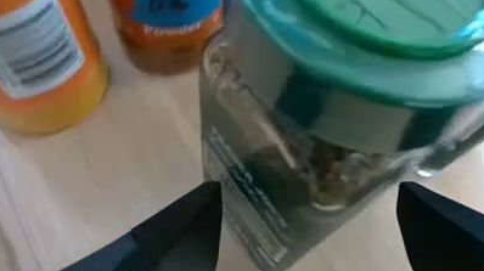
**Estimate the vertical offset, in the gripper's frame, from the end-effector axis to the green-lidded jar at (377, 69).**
1.8 inches up

